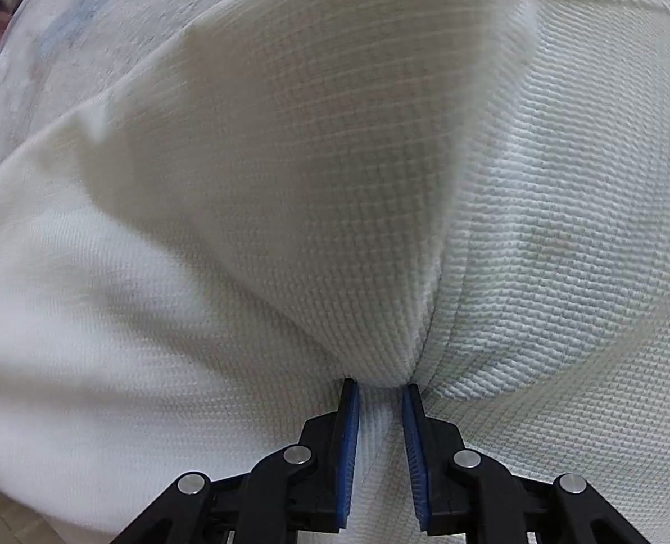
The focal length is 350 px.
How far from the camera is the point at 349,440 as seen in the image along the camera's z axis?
83 millimetres

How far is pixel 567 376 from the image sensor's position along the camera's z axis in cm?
9.0

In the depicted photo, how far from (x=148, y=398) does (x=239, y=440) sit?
1.98 inches

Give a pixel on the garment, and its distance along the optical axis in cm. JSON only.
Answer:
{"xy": [574, 286], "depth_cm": 8.7}

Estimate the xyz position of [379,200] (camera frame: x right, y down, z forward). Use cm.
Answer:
(1.0, -1.7, 8.0)

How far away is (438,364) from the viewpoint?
104 mm

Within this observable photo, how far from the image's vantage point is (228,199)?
0.110 metres

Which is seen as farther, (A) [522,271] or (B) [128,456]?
(B) [128,456]

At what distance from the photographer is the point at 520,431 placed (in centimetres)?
9.7

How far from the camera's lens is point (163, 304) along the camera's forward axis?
0.133m

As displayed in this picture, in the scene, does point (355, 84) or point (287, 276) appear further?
point (287, 276)

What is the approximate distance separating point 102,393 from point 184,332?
2.86 inches

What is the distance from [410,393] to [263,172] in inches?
3.16

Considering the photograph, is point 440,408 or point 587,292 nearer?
point 587,292

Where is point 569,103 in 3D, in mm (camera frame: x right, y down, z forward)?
(69, -54, 80)

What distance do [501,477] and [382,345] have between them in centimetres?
5.1

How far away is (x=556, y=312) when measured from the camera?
90 mm

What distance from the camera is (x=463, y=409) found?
0.105 meters
